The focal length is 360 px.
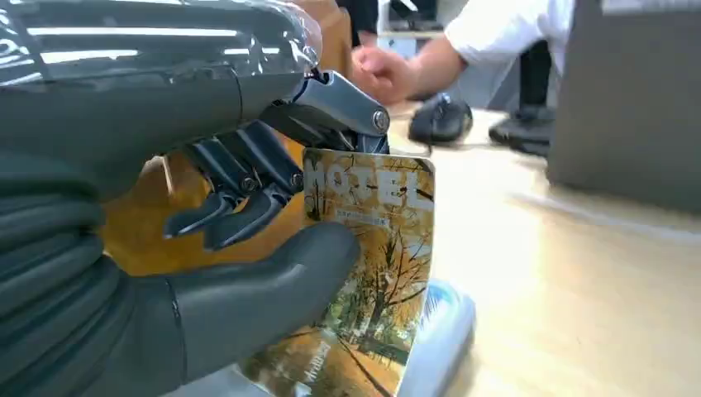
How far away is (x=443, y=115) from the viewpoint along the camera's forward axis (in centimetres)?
39.9

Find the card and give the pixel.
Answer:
(364,274)

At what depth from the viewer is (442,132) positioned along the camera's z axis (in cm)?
39.8
